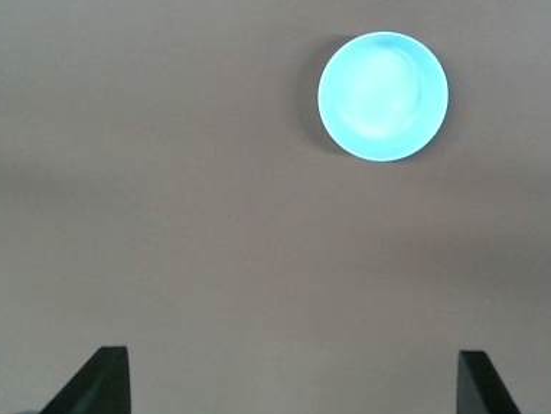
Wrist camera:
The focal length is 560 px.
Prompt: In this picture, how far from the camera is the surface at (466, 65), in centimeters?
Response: About 52.1 cm.

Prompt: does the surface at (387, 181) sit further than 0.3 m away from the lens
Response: Yes.

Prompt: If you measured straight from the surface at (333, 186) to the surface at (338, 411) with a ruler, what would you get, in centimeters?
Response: About 27.2 cm.

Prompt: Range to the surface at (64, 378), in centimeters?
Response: About 67.7 cm.

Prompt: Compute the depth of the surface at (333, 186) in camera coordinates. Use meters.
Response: About 0.574 m.

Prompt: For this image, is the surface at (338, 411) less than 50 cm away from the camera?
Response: No.

